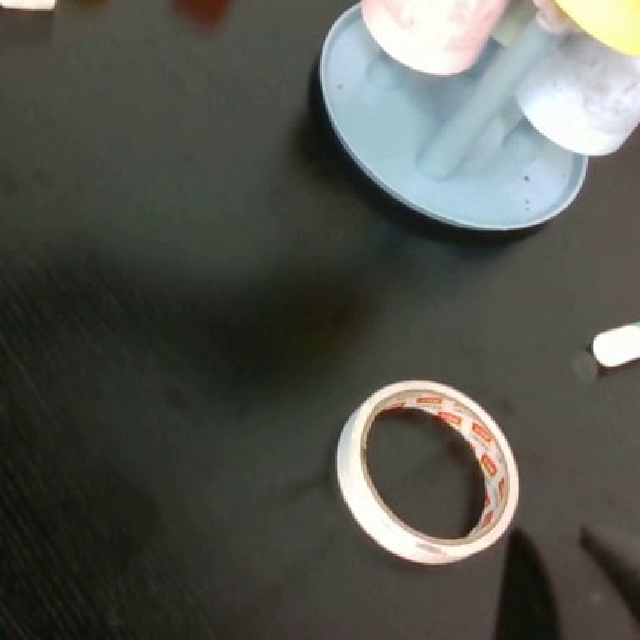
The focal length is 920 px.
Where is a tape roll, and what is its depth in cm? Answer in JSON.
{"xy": [427, 472], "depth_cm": 47.9}
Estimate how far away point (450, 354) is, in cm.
51.5
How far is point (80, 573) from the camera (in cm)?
40.8
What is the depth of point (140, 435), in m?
0.443
